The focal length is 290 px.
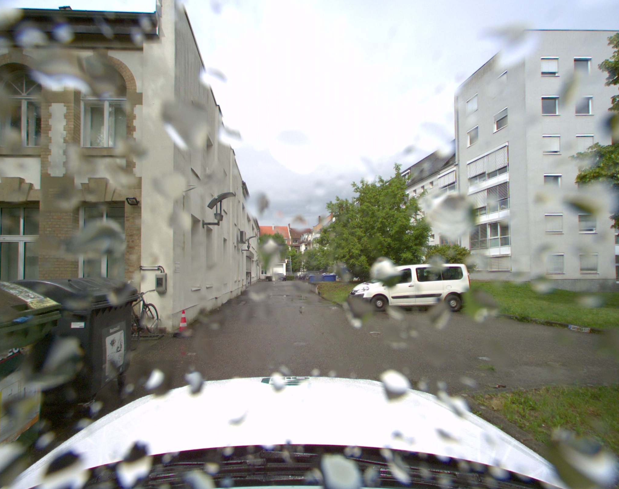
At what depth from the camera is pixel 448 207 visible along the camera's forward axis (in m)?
33.7

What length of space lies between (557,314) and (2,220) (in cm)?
1592

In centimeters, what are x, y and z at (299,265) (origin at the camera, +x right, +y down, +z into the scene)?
(-282, 508, 6957)

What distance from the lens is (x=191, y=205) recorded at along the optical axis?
8656 millimetres

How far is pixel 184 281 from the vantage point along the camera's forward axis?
25.5 feet

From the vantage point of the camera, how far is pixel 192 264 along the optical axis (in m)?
9.61

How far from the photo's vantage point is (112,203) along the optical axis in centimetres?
723

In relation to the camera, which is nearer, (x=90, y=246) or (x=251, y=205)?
(x=90, y=246)

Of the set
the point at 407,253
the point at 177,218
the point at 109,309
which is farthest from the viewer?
the point at 407,253

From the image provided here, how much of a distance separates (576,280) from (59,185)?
32105 mm

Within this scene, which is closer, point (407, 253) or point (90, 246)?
point (90, 246)

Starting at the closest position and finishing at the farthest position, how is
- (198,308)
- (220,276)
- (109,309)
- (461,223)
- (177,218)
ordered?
(109,309)
(177,218)
(198,308)
(220,276)
(461,223)

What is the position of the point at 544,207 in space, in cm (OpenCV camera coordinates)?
(1787, -269, 2498)

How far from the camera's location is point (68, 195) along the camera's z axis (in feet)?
22.6

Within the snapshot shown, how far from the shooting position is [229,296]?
15.9m

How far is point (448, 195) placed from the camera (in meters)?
34.0

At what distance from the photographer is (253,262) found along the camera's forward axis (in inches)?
1547

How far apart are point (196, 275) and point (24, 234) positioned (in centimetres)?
461

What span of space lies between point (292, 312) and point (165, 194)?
591cm

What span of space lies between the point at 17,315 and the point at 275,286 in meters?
30.2

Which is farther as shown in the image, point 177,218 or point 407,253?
point 407,253

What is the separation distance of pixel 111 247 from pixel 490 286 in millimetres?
21174

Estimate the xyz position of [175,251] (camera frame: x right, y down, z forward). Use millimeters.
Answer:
(-3418, 178, 7154)
